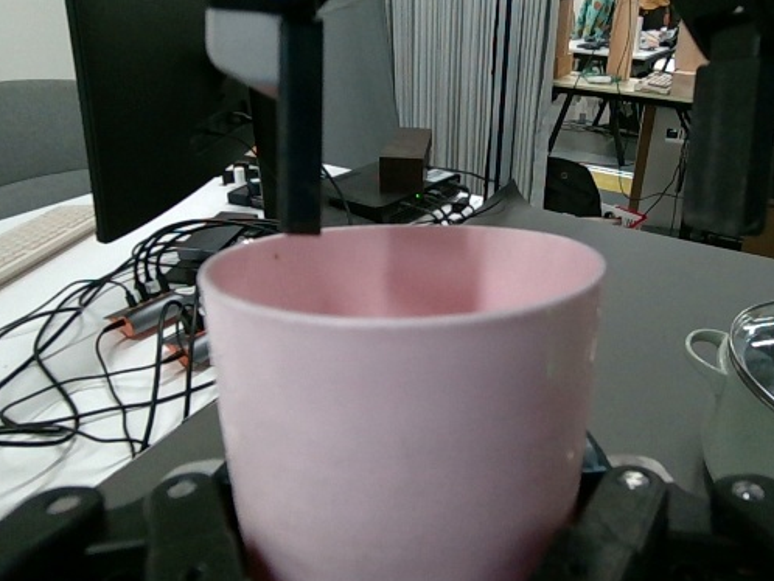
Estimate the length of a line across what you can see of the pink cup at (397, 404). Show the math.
Physical size ≈ 5.8 cm
Edges: (218, 404), (588, 404)
Apparent size = 588 - 218 = 370 px
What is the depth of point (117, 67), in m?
0.631
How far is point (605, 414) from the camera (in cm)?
64.6
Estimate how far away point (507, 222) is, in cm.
111.5
